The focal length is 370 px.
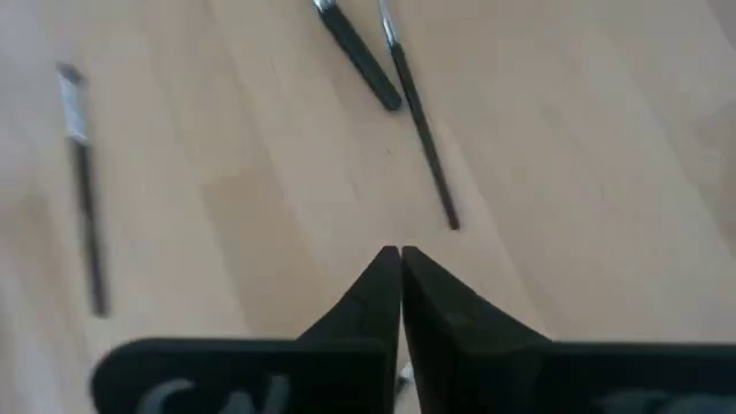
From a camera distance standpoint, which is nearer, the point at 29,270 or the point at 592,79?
the point at 592,79

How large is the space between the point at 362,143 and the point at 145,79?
0.139 m

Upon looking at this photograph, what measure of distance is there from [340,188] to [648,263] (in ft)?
0.506

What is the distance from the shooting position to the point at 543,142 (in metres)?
0.188

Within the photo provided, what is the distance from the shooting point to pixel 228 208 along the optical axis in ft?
0.681

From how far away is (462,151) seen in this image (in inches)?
7.59

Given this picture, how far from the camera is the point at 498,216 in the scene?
7.39 inches

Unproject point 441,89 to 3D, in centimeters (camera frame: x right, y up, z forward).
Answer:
(4.0, 6.2, 19.7)

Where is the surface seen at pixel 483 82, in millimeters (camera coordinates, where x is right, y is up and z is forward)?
(62, 65, 195)

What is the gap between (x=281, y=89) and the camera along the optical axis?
209 millimetres

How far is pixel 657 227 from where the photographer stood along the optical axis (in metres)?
0.178

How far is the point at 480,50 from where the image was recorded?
0.644 feet

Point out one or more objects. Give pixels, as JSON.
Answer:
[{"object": "silver glint", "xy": [401, 374]}]

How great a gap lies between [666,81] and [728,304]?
10.9 cm

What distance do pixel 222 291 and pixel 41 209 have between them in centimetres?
12.9

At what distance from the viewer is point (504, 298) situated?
184 millimetres

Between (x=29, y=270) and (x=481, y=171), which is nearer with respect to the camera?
(x=481, y=171)
